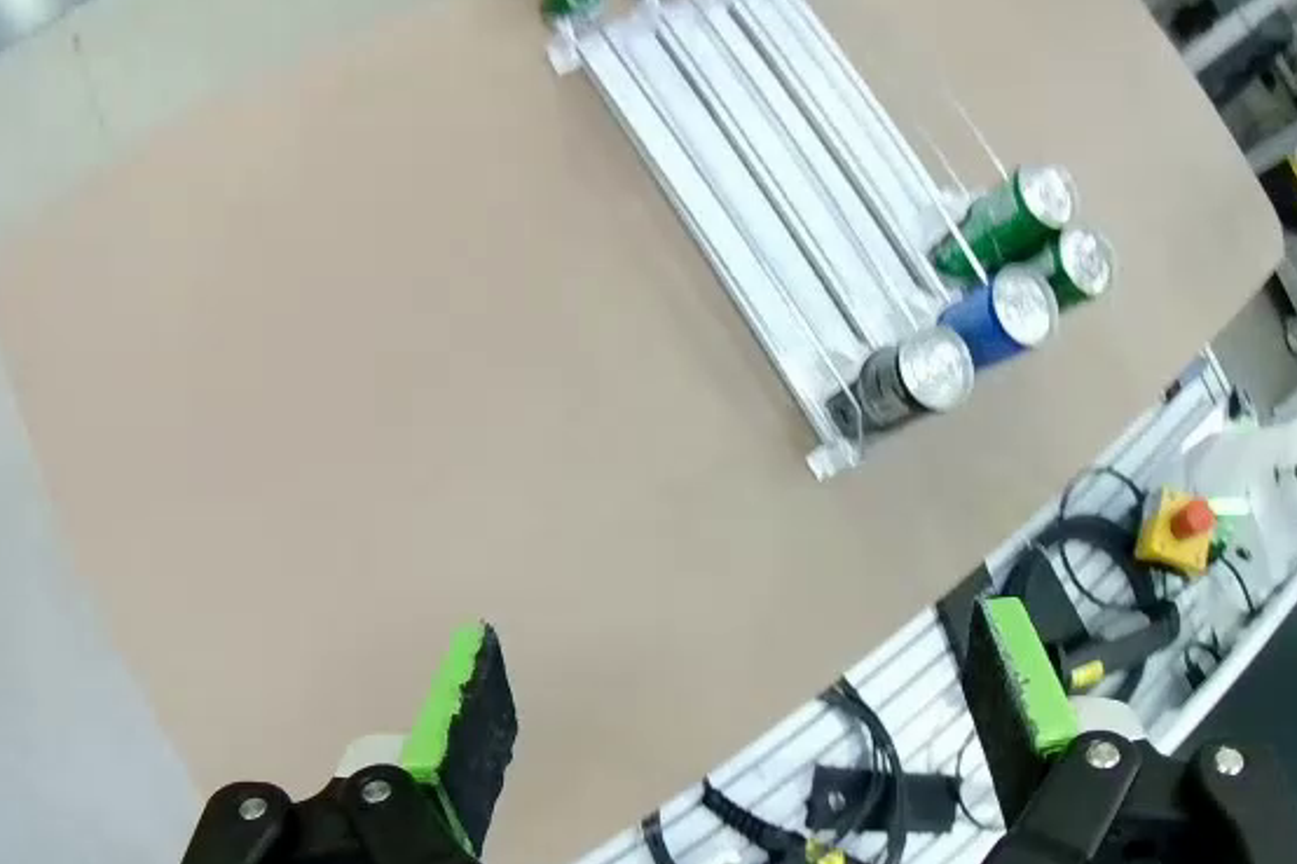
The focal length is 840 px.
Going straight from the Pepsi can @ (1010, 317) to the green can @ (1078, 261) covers 8 cm.
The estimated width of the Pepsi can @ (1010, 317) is 5 cm.
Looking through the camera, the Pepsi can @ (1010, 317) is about 50 cm away.
